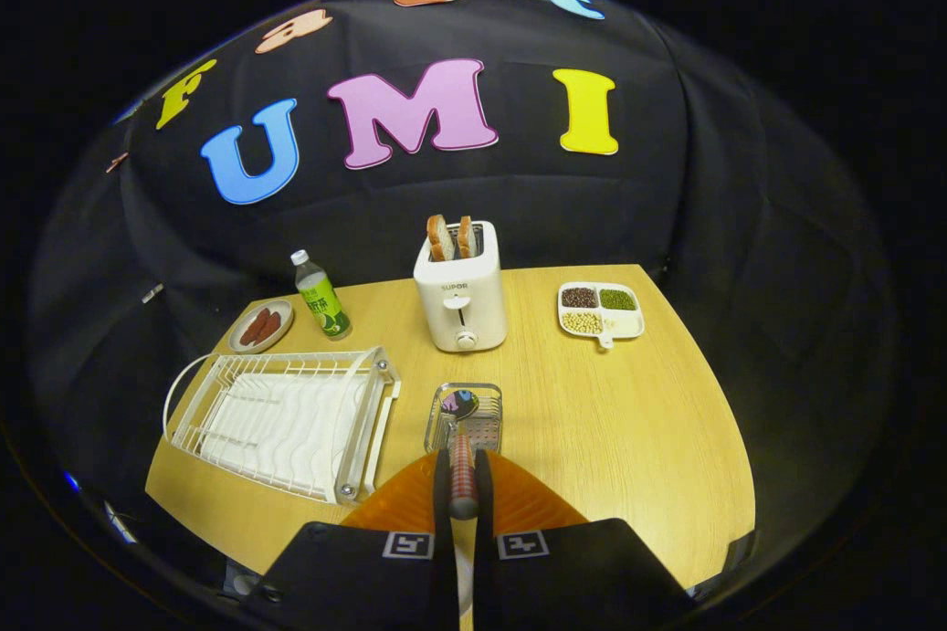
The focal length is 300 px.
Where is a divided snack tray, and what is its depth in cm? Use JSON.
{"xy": [594, 321], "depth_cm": 44.6}
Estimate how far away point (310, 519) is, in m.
0.270
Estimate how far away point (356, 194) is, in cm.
57.0
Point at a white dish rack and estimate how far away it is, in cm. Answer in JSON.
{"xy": [281, 413], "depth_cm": 39.9}
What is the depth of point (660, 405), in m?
0.322
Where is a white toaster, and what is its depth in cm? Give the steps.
Location: (460, 285)
Opposite edges: (419, 292), (501, 282)
Size in the image = sqrt((501 - 419)^2 + (292 - 282)^2) = 83 px
Actual size ≈ 10.8 cm
Distance = focal length * actual size / size in the image = 300 * 10.8 / 83 = 39.0 cm
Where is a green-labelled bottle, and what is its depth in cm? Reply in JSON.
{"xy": [314, 285], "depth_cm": 44.9}
